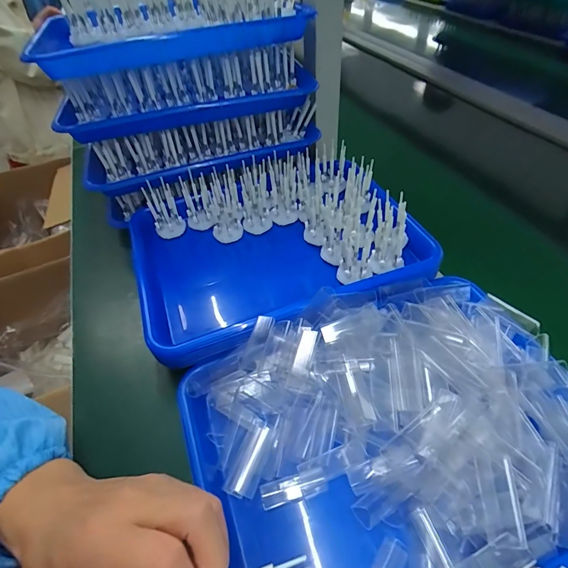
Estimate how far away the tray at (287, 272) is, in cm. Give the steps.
Edge pixels: (131, 254), (441, 262)
Physical size ≈ 38.7 cm
Size in the image = sqrt((441 - 131)^2 + (262 - 254)^2) = 310 px
Focal length ≈ 360 px
Distance = focal length * physical size / size in the image = 360 * 38.7 / 310 = 44.9 cm
